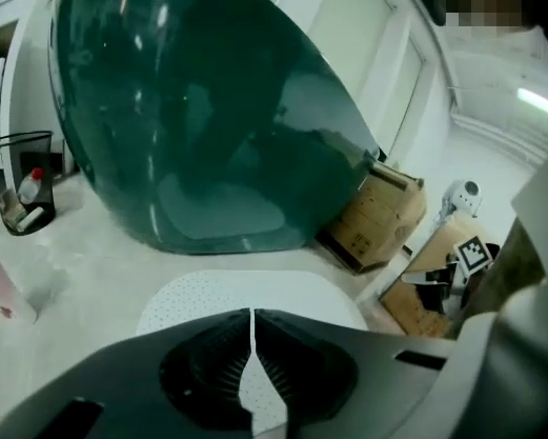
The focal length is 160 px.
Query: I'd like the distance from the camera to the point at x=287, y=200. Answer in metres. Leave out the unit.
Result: 0.463
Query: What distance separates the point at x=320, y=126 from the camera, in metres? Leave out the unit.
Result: 0.346
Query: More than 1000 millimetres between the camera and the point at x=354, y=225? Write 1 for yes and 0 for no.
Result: 0
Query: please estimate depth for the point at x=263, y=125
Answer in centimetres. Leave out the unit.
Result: 28.0
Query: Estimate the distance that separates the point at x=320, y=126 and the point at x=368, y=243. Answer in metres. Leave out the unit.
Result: 0.654
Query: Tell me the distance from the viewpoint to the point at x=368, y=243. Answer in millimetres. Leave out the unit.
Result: 764
